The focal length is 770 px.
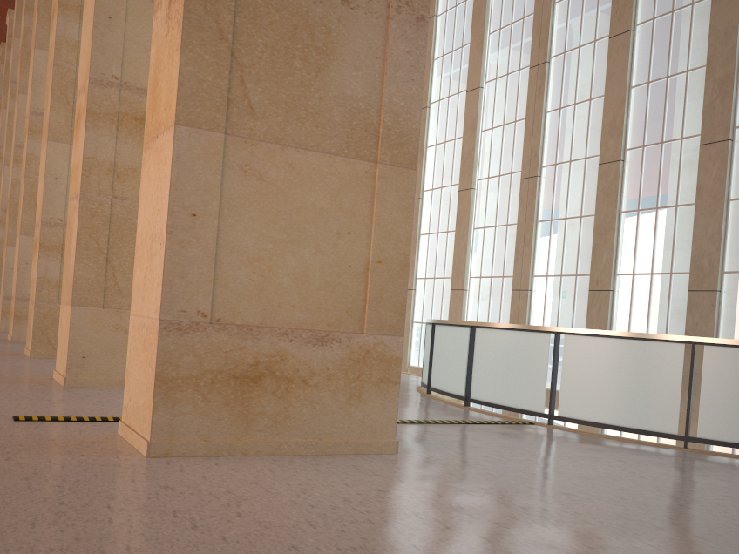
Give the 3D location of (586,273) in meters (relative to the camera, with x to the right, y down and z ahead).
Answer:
(6.11, -0.10, 21.77)

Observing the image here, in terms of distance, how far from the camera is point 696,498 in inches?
319

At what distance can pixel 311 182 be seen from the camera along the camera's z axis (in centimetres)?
899

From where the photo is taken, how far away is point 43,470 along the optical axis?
6.98m

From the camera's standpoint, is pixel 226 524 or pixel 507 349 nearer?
pixel 226 524

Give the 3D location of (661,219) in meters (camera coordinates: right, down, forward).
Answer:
(7.40, -1.43, 19.69)

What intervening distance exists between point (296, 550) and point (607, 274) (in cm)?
1727

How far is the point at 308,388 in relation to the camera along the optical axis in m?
8.90

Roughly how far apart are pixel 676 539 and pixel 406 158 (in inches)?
209

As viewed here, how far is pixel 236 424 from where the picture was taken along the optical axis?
8.48 metres

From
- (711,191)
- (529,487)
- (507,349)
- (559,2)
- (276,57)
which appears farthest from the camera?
(559,2)

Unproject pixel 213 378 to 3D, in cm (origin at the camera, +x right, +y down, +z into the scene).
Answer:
(-171, 111, 836)

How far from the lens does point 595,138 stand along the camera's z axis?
2205 centimetres

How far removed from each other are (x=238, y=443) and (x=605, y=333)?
7059 mm

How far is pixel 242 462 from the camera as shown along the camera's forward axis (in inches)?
319

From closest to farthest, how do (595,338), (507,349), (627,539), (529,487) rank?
1. (627,539)
2. (529,487)
3. (595,338)
4. (507,349)

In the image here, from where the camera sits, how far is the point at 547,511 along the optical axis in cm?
695

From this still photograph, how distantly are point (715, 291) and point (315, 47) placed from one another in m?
12.7

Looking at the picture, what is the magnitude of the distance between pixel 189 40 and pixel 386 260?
332 cm

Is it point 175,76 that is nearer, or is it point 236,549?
point 236,549

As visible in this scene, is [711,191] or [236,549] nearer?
[236,549]

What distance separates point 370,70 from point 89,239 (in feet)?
23.4

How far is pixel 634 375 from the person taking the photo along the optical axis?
41.1ft
